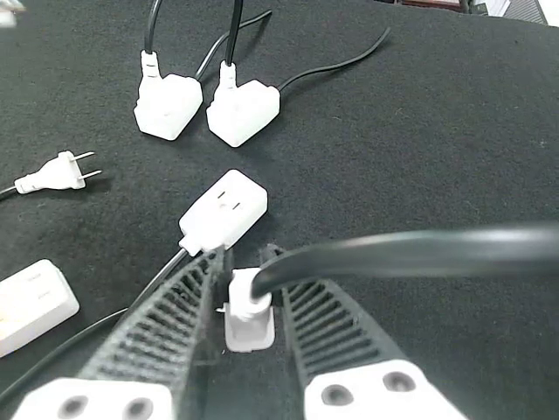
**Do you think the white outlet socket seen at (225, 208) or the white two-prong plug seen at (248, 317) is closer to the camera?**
The white two-prong plug.

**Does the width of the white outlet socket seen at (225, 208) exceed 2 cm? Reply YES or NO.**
YES.

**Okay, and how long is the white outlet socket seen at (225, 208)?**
5.5 cm.

